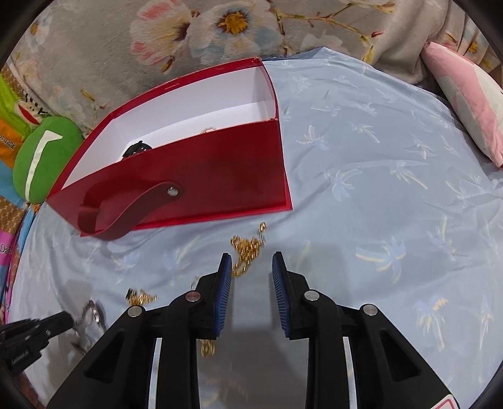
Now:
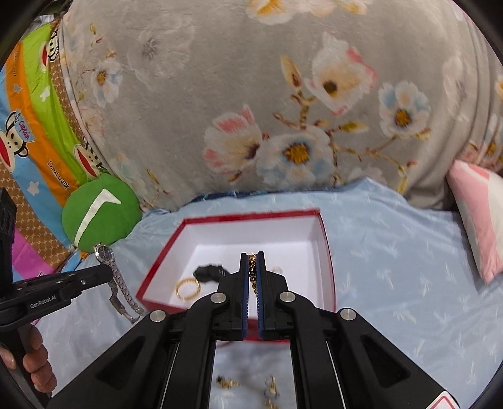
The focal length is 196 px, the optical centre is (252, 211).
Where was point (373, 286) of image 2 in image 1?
[349, 138]
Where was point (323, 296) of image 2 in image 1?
hidden
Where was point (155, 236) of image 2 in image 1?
hidden
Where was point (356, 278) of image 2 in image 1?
[322, 129]
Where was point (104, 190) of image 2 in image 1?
[46, 132]
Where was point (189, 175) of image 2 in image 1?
[121, 78]
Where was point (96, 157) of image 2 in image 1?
[36, 105]
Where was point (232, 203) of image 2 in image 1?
hidden
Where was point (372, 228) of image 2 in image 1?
[336, 87]
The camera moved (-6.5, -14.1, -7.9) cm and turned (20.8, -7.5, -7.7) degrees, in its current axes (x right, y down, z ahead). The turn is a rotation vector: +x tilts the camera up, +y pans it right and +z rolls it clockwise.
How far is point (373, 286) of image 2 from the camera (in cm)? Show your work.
Match in image 1: (349, 138)
Lens distortion: too large to triangulate
Depth by eye ≈ 30.8 cm
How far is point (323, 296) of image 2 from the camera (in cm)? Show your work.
Match in image 1: hidden, so can't triangulate
Depth by eye ≈ 31.8 cm
